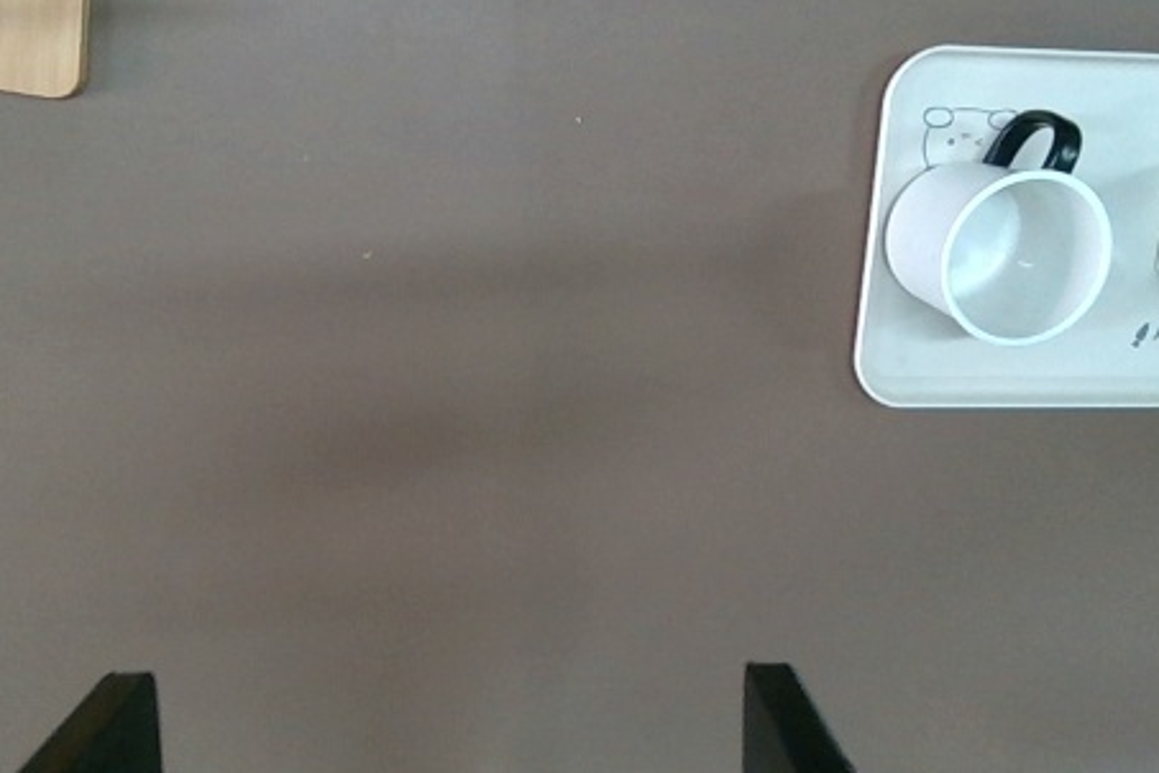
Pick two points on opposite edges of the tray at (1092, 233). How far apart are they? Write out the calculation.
Physical size ≈ 22.0 cm
Edges: (1086, 405), (1099, 55)
Size in the image = sqrt((1099 - 1086)^2 + (405 - 55)^2) = 350 px
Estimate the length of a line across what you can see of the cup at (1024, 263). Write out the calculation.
Physical size ≈ 10.5 cm
Edges: (964, 165), (1064, 329)
Size in the image = sqrt((1064 - 964)^2 + (329 - 165)^2) = 192 px
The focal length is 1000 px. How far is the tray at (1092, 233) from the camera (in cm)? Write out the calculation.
Depth = focal length * physical size / size in the image = 1000 * 22.0 / 350 = 62.9 cm
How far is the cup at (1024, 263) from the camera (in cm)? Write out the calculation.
Depth = focal length * physical size / size in the image = 1000 * 10.5 / 192 = 54.7 cm
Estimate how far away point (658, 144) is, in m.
0.572
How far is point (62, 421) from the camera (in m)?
0.583
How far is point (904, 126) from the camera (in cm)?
58.1
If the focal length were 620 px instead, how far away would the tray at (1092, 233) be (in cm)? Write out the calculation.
Depth = focal length * physical size / size in the image = 620 * 22.0 / 350 = 39.0 cm
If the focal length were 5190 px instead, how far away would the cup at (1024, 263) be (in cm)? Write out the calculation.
Depth = focal length * physical size / size in the image = 5190 * 10.5 / 192 = 283.8 cm
